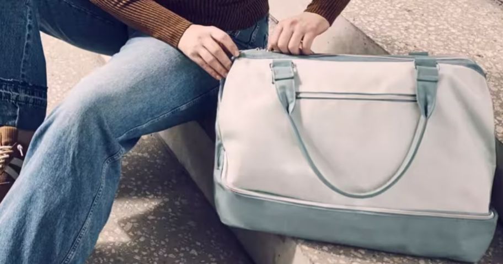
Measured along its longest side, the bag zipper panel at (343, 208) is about 1.5 feet.
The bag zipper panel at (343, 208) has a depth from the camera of 5.7 feet.
